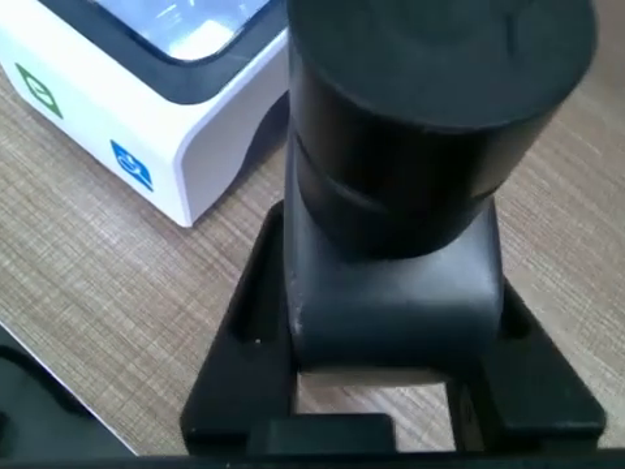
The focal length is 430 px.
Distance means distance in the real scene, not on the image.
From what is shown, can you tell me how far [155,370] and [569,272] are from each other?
0.184 meters

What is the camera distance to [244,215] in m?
0.182

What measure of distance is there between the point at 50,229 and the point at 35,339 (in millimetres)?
43

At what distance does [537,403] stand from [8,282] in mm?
178

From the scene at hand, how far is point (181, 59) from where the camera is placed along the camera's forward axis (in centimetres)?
13.0

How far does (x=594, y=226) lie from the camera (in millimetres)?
204

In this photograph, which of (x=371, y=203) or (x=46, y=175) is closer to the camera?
(x=371, y=203)

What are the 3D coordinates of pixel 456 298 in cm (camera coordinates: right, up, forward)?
(2.4, -1.1, 7.0)

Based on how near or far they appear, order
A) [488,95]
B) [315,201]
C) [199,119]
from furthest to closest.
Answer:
[199,119], [315,201], [488,95]

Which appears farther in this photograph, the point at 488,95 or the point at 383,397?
the point at 383,397

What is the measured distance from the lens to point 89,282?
6.52 inches

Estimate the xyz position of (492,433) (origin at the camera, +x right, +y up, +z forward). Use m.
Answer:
(0.031, -0.034, 0.071)

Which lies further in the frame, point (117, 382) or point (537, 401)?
point (117, 382)

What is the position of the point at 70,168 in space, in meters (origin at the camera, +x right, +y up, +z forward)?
(-0.101, 0.028, 0.178)

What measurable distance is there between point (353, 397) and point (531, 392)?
98 millimetres

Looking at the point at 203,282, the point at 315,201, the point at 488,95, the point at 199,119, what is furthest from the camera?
the point at 203,282

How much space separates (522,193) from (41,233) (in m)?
0.214

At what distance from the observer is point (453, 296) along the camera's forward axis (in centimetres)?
7.0

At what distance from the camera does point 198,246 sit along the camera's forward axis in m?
0.175

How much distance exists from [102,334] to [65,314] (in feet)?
0.052

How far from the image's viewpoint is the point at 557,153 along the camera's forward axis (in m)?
0.216

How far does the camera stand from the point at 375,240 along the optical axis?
0.065 metres

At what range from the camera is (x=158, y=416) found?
6.04 inches
